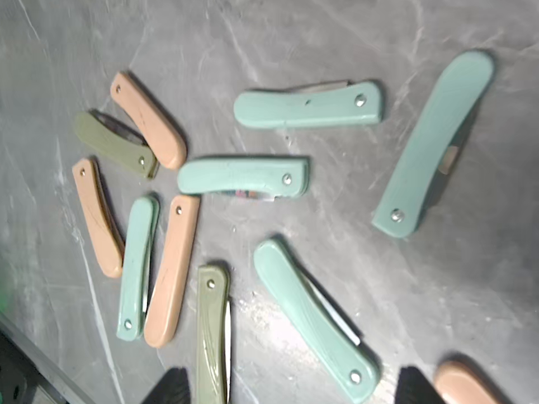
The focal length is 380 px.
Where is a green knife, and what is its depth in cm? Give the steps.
Pixel: (329, 334)
Edges: (299, 332), (333, 306)
Apparent size = sqrt((333 - 299)^2 + (332 - 306)^2) = 43 px
True size ≈ 2.4 cm
Depth = focal length * true size / apparent size = 380 * 2.4 / 43 = 21.2 cm
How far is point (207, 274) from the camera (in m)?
0.245
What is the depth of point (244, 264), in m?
0.245
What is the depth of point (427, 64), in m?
0.206
